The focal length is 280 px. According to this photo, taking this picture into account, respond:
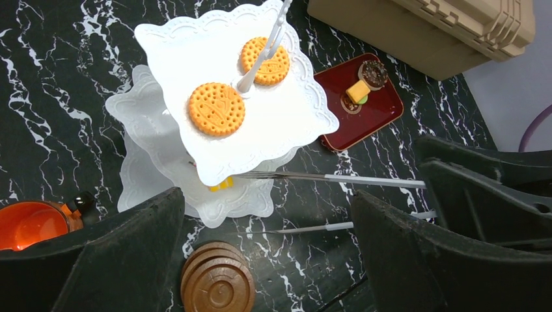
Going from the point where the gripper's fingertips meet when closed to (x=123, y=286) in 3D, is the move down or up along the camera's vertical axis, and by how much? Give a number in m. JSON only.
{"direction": "down", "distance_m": 0.023}

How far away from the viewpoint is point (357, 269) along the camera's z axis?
21.95 inches

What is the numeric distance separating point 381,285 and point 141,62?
50.9 centimetres

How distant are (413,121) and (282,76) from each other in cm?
54.2

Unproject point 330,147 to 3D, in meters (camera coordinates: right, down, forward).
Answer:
(0.120, -0.023, 0.571)

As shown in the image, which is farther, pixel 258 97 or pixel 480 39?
pixel 480 39

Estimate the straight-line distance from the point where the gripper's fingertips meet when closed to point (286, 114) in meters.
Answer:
0.14

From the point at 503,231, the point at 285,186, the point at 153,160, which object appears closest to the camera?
the point at 503,231

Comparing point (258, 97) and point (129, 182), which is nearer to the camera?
point (258, 97)

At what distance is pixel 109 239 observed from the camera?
81 millimetres

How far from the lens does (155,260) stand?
0.11 metres

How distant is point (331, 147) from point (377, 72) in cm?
22.4

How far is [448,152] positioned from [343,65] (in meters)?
0.45

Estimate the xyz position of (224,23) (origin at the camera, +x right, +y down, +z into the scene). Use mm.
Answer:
(-43, -126, 261)

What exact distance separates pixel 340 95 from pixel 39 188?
0.56m

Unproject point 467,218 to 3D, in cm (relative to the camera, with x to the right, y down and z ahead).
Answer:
(15.0, 4.6, 21.3)

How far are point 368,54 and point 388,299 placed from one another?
2.134 feet

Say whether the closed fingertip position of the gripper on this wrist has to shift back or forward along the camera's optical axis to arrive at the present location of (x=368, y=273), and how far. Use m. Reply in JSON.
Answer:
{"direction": "back", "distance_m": 0.026}

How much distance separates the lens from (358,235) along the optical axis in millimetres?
137

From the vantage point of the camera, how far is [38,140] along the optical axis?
40.9 centimetres

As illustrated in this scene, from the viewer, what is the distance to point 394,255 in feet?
0.32

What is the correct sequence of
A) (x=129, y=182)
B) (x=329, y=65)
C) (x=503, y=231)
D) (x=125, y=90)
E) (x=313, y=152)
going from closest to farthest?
(x=503, y=231)
(x=129, y=182)
(x=125, y=90)
(x=313, y=152)
(x=329, y=65)

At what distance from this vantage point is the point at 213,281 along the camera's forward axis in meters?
0.43

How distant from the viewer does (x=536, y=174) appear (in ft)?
0.71

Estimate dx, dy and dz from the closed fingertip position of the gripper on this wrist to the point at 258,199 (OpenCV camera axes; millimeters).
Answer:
(-20, 55, 346)

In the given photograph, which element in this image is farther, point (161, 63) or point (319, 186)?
point (319, 186)

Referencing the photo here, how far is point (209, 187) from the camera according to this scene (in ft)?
1.13
